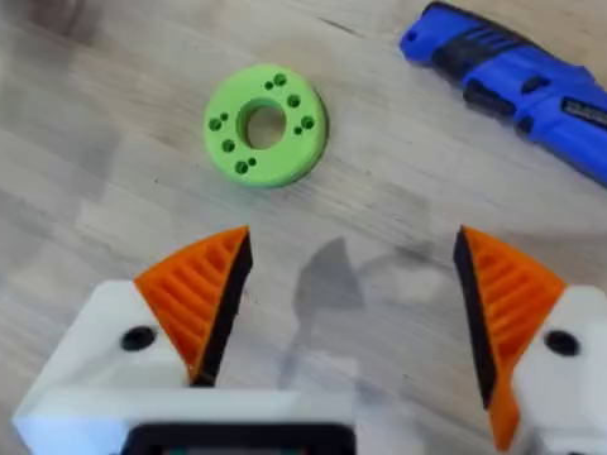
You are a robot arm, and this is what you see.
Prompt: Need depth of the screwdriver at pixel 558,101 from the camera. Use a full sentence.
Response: The screwdriver at pixel 558,101 appears at a camera distance of 10.2 inches.

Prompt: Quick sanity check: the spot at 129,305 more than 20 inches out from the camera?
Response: No

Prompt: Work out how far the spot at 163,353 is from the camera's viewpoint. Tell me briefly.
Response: The spot at 163,353 is at a depth of 6.0 inches.

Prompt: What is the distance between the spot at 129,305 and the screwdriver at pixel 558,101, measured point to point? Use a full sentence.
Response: Going straight from the spot at 129,305 to the screwdriver at pixel 558,101 covers 9.8 inches.

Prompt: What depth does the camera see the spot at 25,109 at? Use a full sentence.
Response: From the viewpoint of this photo, the spot at 25,109 is 16.0 inches away.

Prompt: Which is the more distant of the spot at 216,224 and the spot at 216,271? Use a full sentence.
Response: Of the spot at 216,224 and the spot at 216,271, the one farther from the camera is the spot at 216,224.

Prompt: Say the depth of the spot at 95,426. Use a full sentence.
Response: The camera sees the spot at 95,426 at a depth of 4.9 inches.

